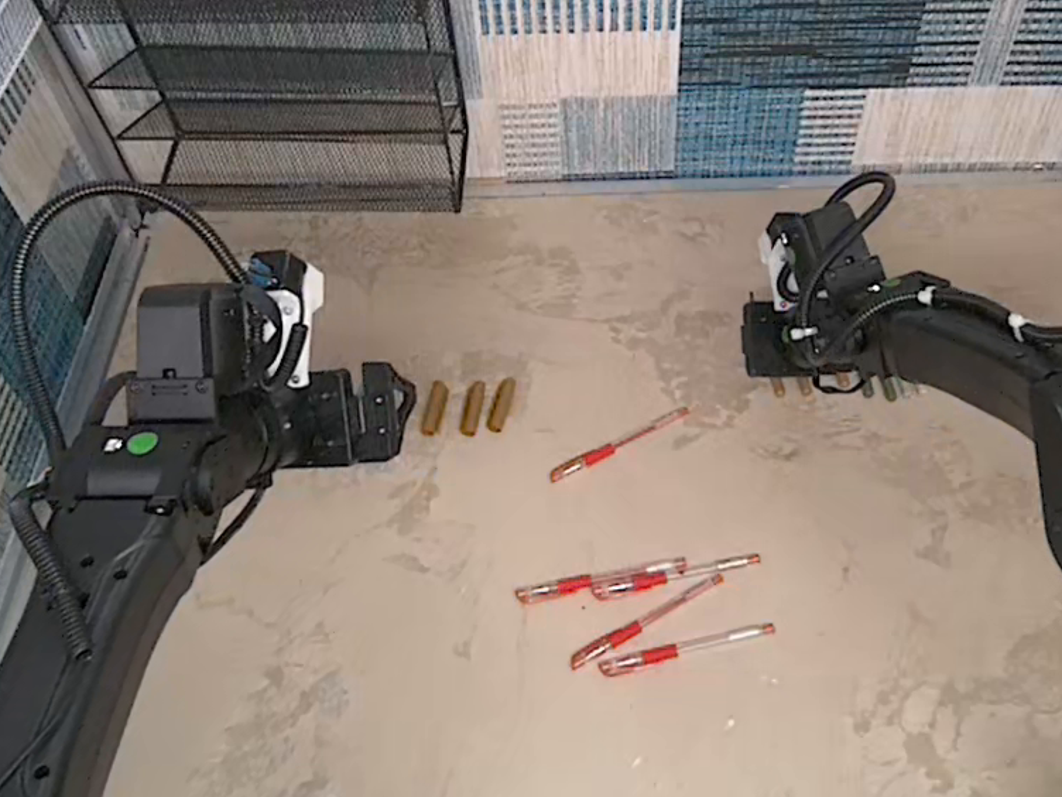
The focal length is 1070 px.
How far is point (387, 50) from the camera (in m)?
1.12
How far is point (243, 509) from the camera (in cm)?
69.5
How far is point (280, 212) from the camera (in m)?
1.23
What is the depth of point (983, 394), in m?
0.68
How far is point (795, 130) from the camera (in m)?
1.22
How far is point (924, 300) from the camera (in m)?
0.75
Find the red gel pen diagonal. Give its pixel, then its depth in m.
(624, 633), 0.902 m
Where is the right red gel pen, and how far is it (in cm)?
(647, 577), 93.5 cm
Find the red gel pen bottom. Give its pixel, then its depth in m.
(641, 656), 0.888 m
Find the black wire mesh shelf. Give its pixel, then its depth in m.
(305, 44), 1.114 m
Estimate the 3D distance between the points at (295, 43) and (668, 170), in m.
0.43
